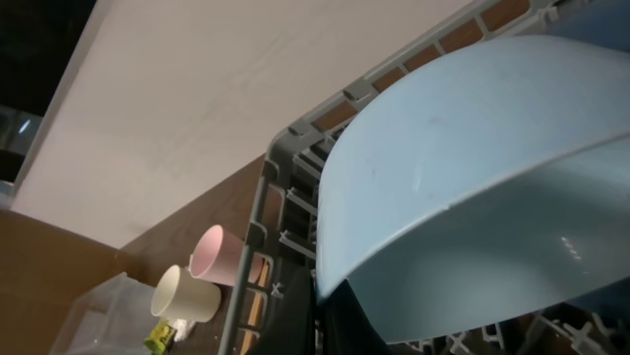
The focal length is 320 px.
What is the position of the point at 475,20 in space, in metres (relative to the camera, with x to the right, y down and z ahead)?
(0.147, -0.140, 0.285)

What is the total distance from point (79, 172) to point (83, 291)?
1.691 feet

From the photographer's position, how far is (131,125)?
26.54 inches

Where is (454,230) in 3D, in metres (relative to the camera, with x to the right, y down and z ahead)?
(0.068, 0.026, 0.151)

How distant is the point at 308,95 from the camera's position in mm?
560

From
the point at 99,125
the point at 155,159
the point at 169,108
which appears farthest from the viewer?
the point at 155,159

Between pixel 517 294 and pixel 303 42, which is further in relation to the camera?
pixel 303 42

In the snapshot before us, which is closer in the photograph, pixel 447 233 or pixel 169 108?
pixel 447 233

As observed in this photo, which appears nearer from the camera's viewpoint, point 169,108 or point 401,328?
point 401,328

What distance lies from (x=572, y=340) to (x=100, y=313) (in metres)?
0.97

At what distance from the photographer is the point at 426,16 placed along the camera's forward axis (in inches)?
17.01

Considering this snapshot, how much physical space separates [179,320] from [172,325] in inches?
1.76

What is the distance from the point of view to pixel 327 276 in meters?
0.08

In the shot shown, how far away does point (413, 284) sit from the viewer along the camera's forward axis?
0.482 ft

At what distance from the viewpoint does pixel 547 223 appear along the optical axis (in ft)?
0.46

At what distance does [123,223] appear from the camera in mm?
1046

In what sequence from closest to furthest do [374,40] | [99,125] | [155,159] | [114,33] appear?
[374,40]
[114,33]
[99,125]
[155,159]

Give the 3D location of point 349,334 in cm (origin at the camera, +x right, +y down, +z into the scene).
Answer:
(0.7, 3.0, 6.0)

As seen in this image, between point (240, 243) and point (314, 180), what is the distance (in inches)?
5.53

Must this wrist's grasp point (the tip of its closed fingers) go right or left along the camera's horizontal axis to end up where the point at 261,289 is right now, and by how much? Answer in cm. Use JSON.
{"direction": "left", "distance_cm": 5.4}

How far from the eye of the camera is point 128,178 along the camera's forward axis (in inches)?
32.92

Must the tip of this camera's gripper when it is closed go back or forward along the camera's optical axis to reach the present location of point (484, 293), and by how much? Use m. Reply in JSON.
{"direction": "forward", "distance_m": 0.053}

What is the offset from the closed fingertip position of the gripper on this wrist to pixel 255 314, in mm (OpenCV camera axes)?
(-60, 112, 246)

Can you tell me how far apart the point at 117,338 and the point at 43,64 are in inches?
21.48

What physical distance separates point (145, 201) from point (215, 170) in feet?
1.01

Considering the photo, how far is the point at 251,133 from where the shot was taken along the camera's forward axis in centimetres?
64.9

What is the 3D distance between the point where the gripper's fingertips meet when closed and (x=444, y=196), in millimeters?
53
